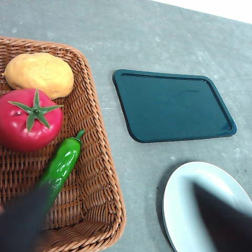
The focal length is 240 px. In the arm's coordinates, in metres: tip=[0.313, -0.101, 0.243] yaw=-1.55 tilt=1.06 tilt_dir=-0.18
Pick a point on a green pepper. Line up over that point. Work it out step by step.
Green pepper: at (61, 165)
Spot straight below the gripper: (69, 246)
Error right in the picture ~ -0.020 m
Error up in the picture ~ 0.093 m
Picture right, in the arm's axes = (cos(yaw), sin(yaw)) = (cos(-1.55), sin(-1.55)) = (0.021, -1.000)
Picture up, in the arm's axes = (-sin(yaw), cos(yaw)) = (1.000, 0.021)
Move = error right * picture right + error up * picture up = -0.020 * (0.021, -1.000) + 0.093 * (1.000, 0.021) = (0.093, 0.022) m
Goal = tip + move = (0.313, -0.101) + (0.093, 0.022) = (0.406, -0.079) m
Distance to move = sqrt(0.093**2 + 0.022**2) = 0.096 m
Lined up already (within 0.02 m)? 0.096 >= 0.02, so no
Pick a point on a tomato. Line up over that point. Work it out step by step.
Tomato: at (26, 121)
Spot straight below the gripper: (69, 246)
Error right in the picture ~ -0.070 m
Error up in the picture ~ 0.118 m
Picture right, in the arm's axes = (cos(yaw), sin(yaw)) = (cos(-1.55), sin(-1.55)) = (0.021, -1.000)
Picture up, in the arm's axes = (-sin(yaw), cos(yaw)) = (1.000, 0.021)
Move = error right * picture right + error up * picture up = -0.070 * (0.021, -1.000) + 0.118 * (1.000, 0.021) = (0.117, 0.072) m
Goal = tip + move = (0.313, -0.101) + (0.117, 0.072) = (0.430, -0.029) m
Distance to move = sqrt(0.117**2 + 0.072**2) = 0.137 m
Lined up already (within 0.02 m)? 0.137 >= 0.02, so no
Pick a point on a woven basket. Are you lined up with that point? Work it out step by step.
Woven basket: at (102, 157)
Spot straight below the gripper: (69, 246)
Error right in the picture ~ 0.028 m
Error up in the picture ~ 0.105 m
Picture right, in the arm's axes = (cos(yaw), sin(yaw)) = (cos(-1.55), sin(-1.55)) = (0.021, -1.000)
Picture up, in the arm's axes = (-sin(yaw), cos(yaw)) = (1.000, 0.021)
Move = error right * picture right + error up * picture up = 0.028 * (0.021, -1.000) + 0.105 * (1.000, 0.021) = (0.106, -0.026) m
Goal = tip + move = (0.313, -0.101) + (0.106, -0.026) = (0.419, -0.127) m
Distance to move = sqrt(0.106**2 + (-0.026)**2) = 0.109 m
Lined up (within 0.02 m)? 0.109 >= 0.02, so no
